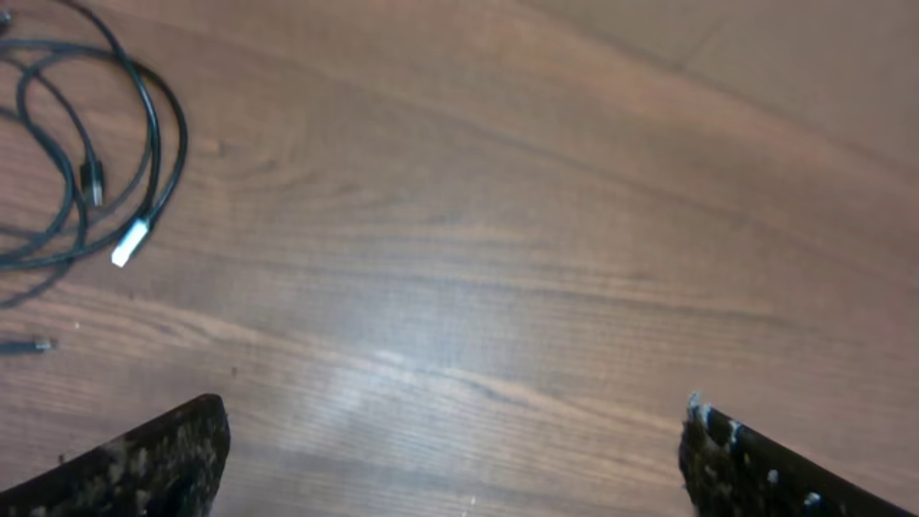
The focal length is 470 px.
### Tell me which way, left or right, the TCP should go for the small plug @ (91, 170).
left

### Along the gripper's forward direction, how far do the fingertips have left to the small plug @ (91, 170) in centimetres?
21.6

